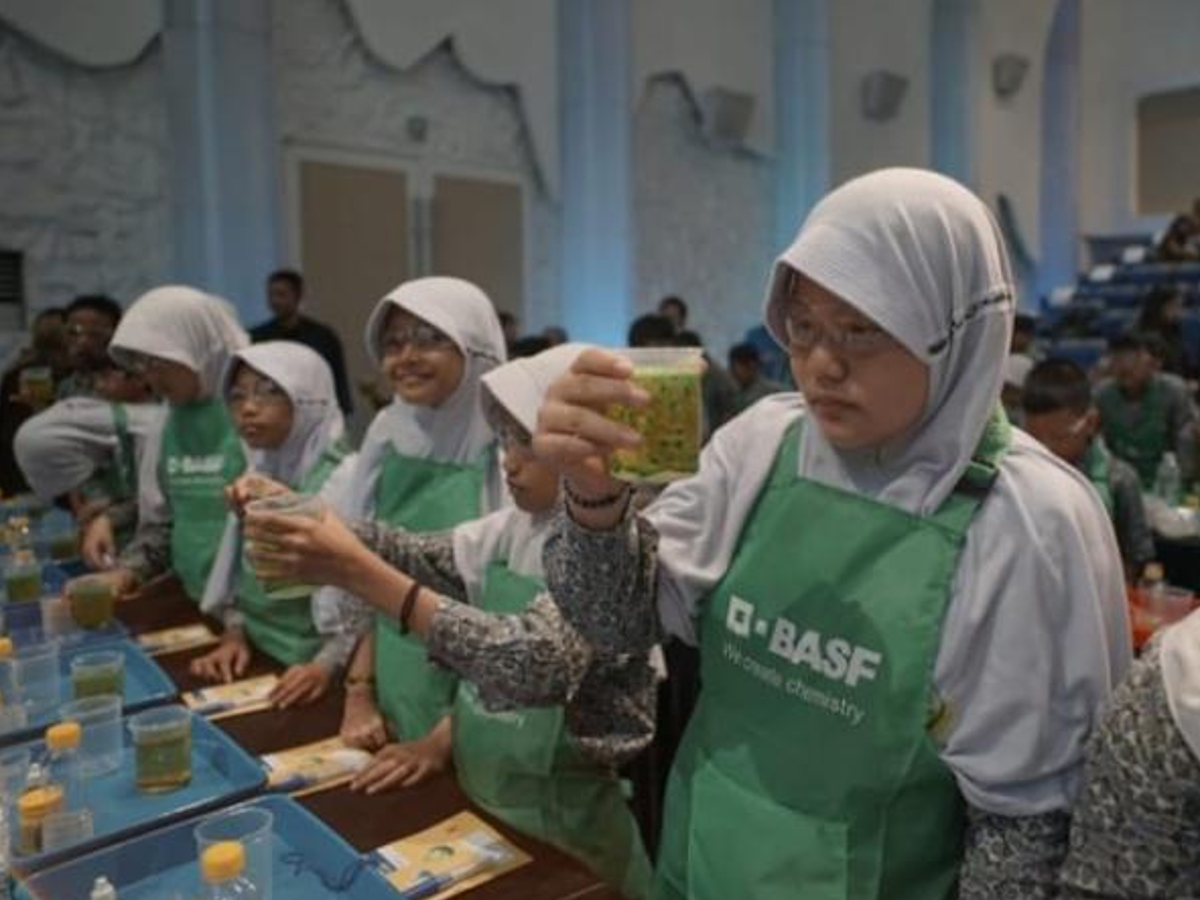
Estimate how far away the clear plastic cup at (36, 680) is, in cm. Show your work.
Endpoints: (38, 643), (38, 712)
Actual size ≈ 14.1 cm
Size in the image = 712 − 643 = 69 px
Focal length ≈ 950 px
Distance from the camera = focal length × actual size ÷ size in the image = 950 × 14.1 ÷ 69 = 194.1 cm
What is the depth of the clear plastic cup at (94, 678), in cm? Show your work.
Endpoints: (69, 675), (125, 675)
Actual size ≈ 11.3 cm
Size in the image = 125 − 69 = 56 px
Distance from the camera = focal length × actual size ÷ size in the image = 950 × 11.3 ÷ 56 = 191.7 cm
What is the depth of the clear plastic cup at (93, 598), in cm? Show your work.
Endpoints: (90, 574), (90, 629)
Actual size ≈ 13.9 cm
Size in the image = 629 − 574 = 55 px
Distance from the camera = focal length × actual size ÷ size in the image = 950 × 13.9 ÷ 55 = 240.1 cm
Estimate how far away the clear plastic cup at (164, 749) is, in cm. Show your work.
Endpoints: (160, 706), (160, 793)
Actual size ≈ 14.7 cm
Size in the image = 793 − 706 = 87 px
Distance from the camera = focal length × actual size ÷ size in the image = 950 × 14.7 ÷ 87 = 160.5 cm
